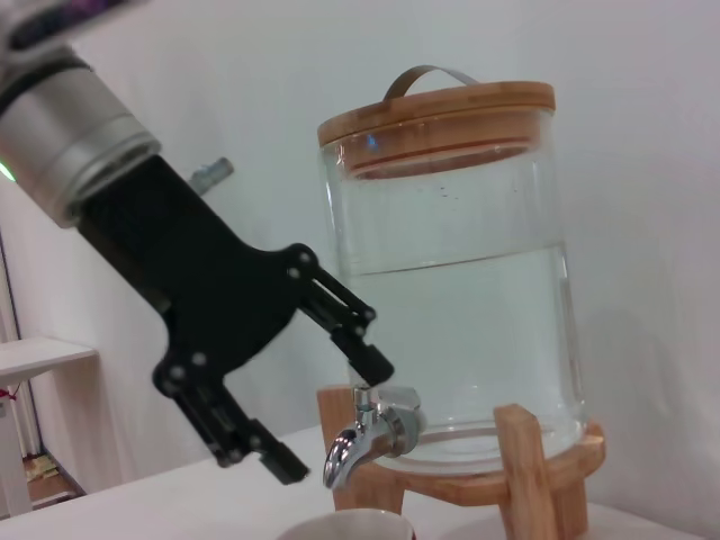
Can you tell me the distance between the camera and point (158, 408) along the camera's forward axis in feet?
5.189

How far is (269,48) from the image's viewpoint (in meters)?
0.912

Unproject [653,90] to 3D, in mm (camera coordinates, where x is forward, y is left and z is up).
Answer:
(486, -201, 129)

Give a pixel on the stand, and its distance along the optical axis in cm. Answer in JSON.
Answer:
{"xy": [519, 477], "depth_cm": 37.2}

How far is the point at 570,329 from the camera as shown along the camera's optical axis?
0.425 m

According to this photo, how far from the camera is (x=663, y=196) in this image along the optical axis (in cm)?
49.1

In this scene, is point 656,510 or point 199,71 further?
point 199,71

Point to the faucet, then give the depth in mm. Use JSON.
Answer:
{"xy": [363, 437], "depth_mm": 398}

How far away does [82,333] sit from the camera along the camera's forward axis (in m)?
2.094

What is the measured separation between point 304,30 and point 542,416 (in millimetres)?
610

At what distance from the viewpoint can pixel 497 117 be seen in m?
0.391

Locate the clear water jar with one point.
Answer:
(455, 281)

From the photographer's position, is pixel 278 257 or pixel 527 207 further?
pixel 527 207

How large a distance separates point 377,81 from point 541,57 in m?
0.224

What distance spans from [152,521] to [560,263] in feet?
1.646

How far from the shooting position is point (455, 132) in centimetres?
38.8

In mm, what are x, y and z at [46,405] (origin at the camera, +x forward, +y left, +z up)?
(2833, 1322, -545)

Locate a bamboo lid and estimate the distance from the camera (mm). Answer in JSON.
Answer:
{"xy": [437, 118], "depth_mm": 385}

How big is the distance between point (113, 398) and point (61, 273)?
1.680 ft

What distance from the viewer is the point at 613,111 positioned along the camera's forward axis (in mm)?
514

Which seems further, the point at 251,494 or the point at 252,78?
the point at 252,78
